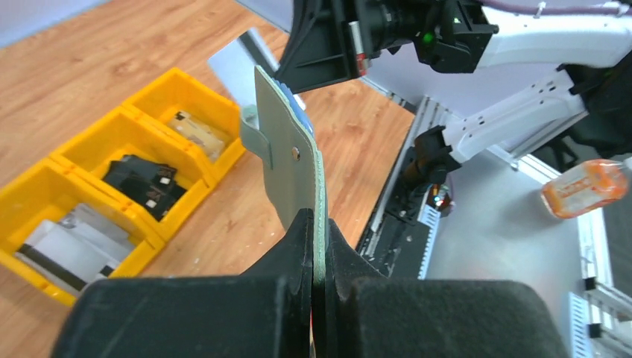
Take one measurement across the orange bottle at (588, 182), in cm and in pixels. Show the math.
Actual span ≈ 10.3 cm
Endpoints: (581, 163), (598, 207)
Span in pixels = √((598 − 581)² + (207 − 163)²) = 47 px
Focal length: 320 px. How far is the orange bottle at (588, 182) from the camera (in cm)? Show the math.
Depth = focal length × actual span / span in pixels = 320 × 10.3 / 47 = 70.1 cm
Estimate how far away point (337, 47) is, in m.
0.301
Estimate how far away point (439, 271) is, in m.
0.611
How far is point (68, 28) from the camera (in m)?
0.611
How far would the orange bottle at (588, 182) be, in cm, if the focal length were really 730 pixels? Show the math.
Depth = focal length × actual span / span in pixels = 730 × 10.3 / 47 = 160.0 cm
